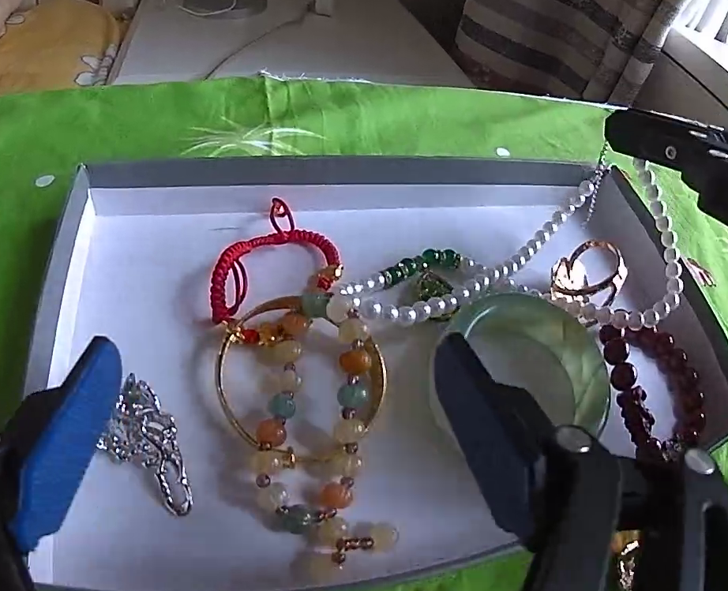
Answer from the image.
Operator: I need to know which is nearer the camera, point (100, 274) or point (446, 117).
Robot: Point (100, 274).
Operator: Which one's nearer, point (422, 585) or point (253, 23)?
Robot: Point (422, 585).
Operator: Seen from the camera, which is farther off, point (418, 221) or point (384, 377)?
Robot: Point (418, 221).
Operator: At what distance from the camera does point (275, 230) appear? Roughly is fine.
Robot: Approx. 21 cm.
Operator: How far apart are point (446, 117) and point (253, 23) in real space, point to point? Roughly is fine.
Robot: Approx. 53 cm.
